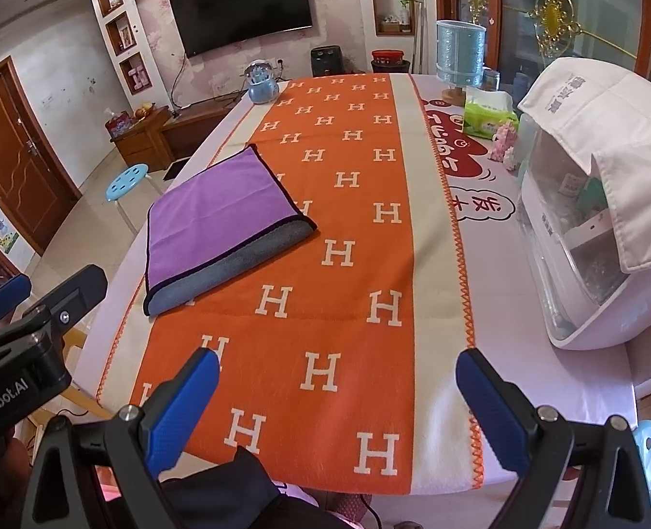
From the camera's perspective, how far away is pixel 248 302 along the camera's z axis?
0.399m

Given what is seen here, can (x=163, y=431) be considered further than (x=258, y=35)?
No

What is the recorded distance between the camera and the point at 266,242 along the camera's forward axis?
0.435 m

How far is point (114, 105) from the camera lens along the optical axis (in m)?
2.672

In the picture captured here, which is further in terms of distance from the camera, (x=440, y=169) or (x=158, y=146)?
(x=158, y=146)

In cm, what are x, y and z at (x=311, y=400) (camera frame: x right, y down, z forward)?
(-1.6, 15.2, 30.5)

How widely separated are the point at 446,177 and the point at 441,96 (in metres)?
0.448

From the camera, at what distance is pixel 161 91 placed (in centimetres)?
208.7

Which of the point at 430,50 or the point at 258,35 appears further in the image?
the point at 258,35

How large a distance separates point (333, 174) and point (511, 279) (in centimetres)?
37.0

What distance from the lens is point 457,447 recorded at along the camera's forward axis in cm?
24.5

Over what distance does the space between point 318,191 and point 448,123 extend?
1.328ft

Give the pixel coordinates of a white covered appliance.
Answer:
[612, 204]

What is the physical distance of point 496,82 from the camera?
2.050ft

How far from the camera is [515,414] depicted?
64 millimetres

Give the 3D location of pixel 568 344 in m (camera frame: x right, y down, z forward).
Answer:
(0.271, 0.090, 0.239)

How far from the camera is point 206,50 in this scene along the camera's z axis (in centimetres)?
182.8

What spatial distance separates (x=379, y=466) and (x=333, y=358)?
0.449ft
